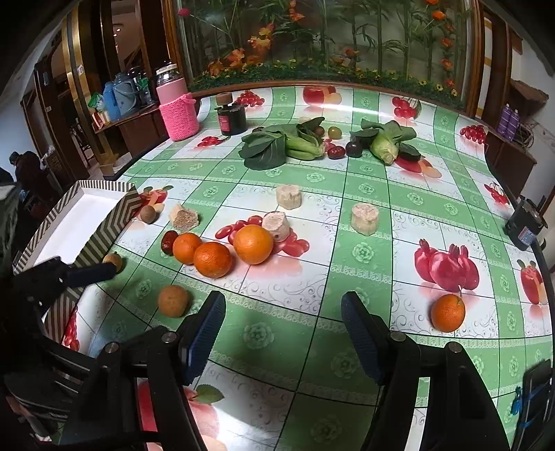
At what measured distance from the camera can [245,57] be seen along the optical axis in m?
0.866

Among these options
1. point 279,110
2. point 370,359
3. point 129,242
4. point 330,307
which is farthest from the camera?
point 279,110

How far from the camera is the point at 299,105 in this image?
43.0cm

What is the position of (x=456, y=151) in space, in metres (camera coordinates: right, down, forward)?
(0.384, -0.193, 0.327)

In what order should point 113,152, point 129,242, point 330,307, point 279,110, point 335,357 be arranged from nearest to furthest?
point 335,357 < point 330,307 < point 129,242 < point 279,110 < point 113,152

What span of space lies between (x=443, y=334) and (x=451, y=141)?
1.438 feet

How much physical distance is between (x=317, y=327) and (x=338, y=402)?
60 millimetres

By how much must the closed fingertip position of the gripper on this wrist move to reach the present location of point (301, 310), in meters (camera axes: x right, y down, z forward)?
(0.013, 0.019, 0.029)

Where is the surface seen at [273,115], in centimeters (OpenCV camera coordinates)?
(-2.3, -28.9, 44.2)

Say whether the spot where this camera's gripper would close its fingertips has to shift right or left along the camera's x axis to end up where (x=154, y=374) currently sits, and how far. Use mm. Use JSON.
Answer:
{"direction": "left", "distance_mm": 44}

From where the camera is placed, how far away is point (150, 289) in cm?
17.5

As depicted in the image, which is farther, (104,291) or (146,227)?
(146,227)

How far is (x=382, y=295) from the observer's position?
0.160 meters

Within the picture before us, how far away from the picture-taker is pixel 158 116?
3.526 feet

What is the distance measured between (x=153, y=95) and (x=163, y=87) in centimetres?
118.4

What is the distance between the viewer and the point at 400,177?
0.265 metres

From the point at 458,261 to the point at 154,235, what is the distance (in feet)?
1.131

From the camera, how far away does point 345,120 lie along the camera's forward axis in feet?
1.314

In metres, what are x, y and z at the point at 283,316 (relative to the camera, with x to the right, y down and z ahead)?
(0.000, 0.059, 0.156)

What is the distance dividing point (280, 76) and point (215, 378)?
1.304 metres

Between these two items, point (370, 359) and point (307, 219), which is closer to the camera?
point (370, 359)

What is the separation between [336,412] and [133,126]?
1.752 meters

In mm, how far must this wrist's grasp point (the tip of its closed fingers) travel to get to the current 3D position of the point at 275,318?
36

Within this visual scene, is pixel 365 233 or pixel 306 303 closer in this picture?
pixel 306 303

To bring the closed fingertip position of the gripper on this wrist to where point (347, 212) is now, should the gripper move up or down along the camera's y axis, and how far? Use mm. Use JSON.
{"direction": "up", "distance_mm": 65}

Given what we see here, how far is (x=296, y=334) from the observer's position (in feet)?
0.479

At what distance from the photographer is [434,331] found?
13.1 cm
